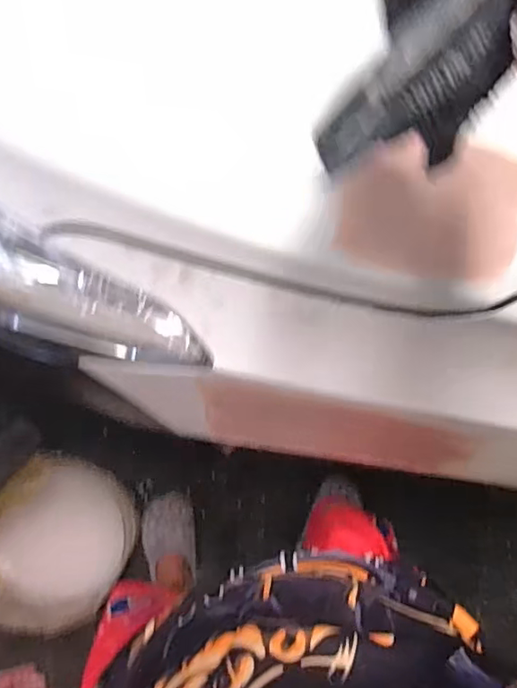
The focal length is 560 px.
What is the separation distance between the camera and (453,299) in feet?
1.639

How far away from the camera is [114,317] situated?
638mm

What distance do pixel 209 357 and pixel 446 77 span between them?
37.7 centimetres

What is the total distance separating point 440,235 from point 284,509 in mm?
1009

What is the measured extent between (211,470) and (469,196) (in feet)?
3.412

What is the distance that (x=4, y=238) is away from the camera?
0.650 meters

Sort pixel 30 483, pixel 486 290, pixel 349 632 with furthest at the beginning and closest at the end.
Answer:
pixel 30 483, pixel 486 290, pixel 349 632

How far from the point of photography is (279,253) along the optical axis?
1.789ft

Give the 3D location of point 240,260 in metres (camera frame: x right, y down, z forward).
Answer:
(-0.011, -0.075, 0.563)

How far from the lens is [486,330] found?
511mm

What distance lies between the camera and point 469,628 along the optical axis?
43.4cm

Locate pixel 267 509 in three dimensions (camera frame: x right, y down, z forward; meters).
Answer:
(0.033, 0.421, 1.362)

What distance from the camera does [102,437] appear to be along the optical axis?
1416 mm

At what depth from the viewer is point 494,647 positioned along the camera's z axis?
0.717 metres

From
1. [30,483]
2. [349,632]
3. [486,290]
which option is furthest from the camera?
[30,483]

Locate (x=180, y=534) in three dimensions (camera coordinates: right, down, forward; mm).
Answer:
(-169, 452, 1291)

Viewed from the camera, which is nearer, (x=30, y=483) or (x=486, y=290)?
(x=486, y=290)

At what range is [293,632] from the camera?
13.56 inches

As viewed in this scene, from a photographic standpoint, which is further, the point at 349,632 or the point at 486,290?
the point at 486,290

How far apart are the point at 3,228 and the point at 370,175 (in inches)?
15.63

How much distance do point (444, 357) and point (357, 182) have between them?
0.199 m
